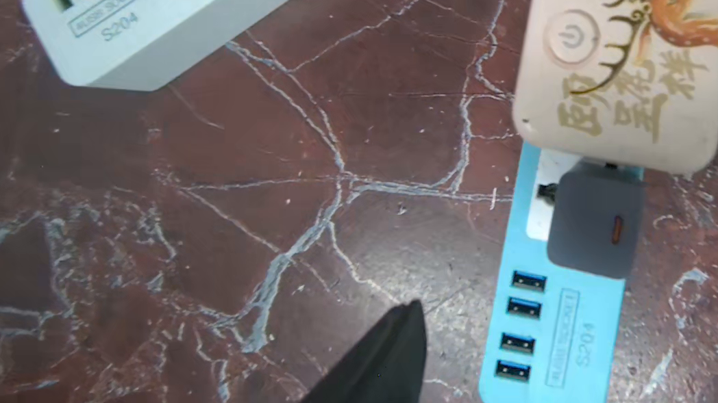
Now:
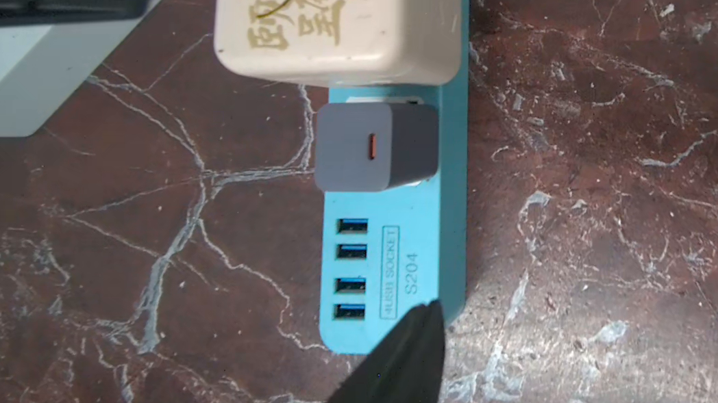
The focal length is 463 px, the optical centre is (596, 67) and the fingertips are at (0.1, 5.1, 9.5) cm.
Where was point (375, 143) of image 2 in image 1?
[620, 227]
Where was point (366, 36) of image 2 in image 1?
[686, 140]
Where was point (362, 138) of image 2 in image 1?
[608, 219]
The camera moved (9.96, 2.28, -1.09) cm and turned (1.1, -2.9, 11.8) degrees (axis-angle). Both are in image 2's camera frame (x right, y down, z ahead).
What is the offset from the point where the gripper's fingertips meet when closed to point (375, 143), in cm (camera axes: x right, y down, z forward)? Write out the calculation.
Match in image 1: (620, 227)
Lens distortion: small
Without the rotation = (620, 227) rotated by (-1.1, 2.9, -11.8) degrees = (677, 227)
Shift in x = 677 − 375 = 302 px
Pixels from centre = 677 − 596 = 81 px
Depth = (focal length × move right − pixels from centre × move ahead) ÷ shift = (463 × 9.96 − 81 × (-1.09)) ÷ 302 = (4611.48 − (-88.29)) ÷ 302 = 4699.77 ÷ 302 = 15.6 cm
Right of the camera ≈ -7.4 cm
Down from the camera ≈ 2.4 cm
Offset = (right, down, depth) − fingertips = (-7.4, 2.4, 15.6) − (0.1, 5.1, 9.5) = (-7.5, -2.7, 6.1) cm
Is that point where the fingertips would close? no
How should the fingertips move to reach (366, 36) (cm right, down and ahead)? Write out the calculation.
Match in image 1: (686, 140)
Lens distortion: small
Without the rotation = (686, 140) rotated by (-1.1, 2.9, -11.8) degrees = (725, 127)
Shift in x = 725 − 366 = 359 px
Pixels from centre = 725 − 596 = 129 px
Depth = (focal length × move right − pixels from centre × move ahead) ÷ shift = (463 × 9.96 − 129 × (-1.09)) ÷ 359 = (4611.48 − (-140.61)) ÷ 359 = 4752.09 ÷ 359 = 13.2 cm
Right of the camera = (x − centre x) × depth ÷ focal length = (366 − 596) × 13.2 ÷ 463 = -6.6 cm
Down from the camera = (y − centre y) × depth ÷ focal length = (36 − 67) × 13.2 ÷ 463 = -0.9 cm
Offset = (right, down, depth) − fingertips = (-6.6, -0.9, 13.2) − (0.1, 5.1, 9.5) = (-6.7, -6.0, 3.7) cm
Is that point where the fingertips would close? no
